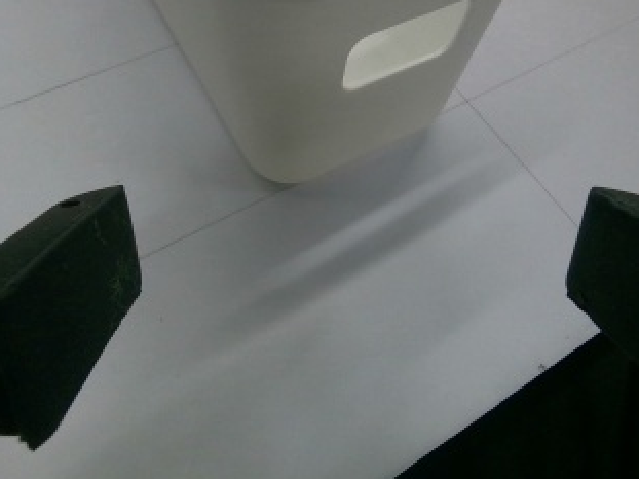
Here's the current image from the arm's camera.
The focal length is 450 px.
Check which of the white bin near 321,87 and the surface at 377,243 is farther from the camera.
That's the surface at 377,243.
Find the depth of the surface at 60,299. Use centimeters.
It's 6.6 centimeters away.
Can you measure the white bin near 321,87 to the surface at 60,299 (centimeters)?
Just about 8.5 centimeters.
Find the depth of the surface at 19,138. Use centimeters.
I'd say 18.1 centimeters.
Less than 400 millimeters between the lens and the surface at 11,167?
yes
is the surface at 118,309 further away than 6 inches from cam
no
